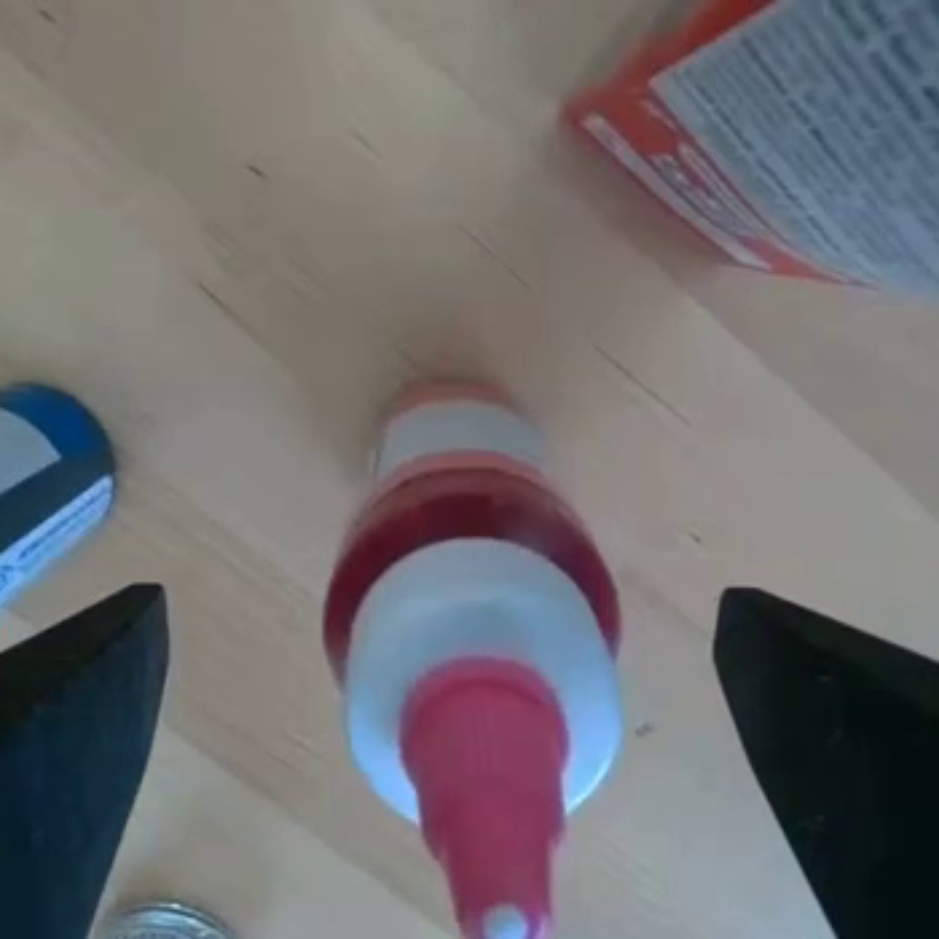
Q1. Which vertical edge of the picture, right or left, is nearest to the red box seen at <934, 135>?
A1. right

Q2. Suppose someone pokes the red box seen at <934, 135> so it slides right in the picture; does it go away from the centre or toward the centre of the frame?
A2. away from the centre

